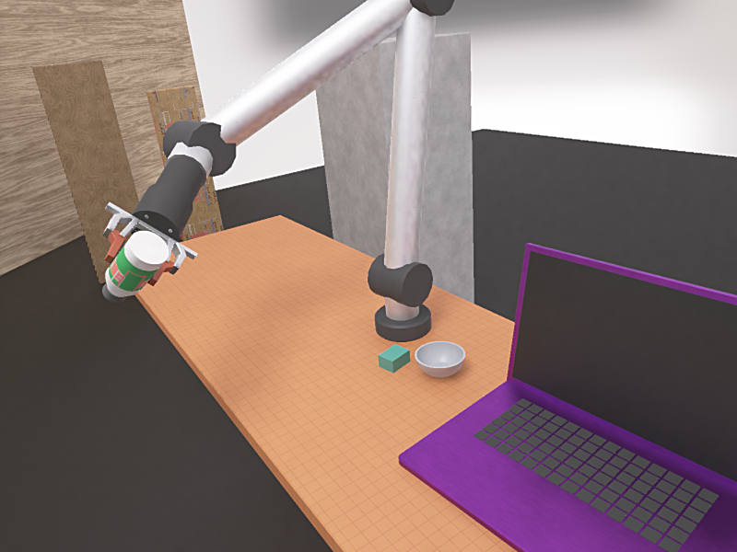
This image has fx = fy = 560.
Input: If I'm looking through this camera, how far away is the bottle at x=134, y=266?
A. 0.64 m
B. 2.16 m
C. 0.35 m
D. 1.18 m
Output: A.
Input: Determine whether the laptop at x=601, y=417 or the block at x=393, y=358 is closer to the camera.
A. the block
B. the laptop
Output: B.
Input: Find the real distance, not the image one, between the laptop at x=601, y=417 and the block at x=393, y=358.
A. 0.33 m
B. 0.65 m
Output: A.
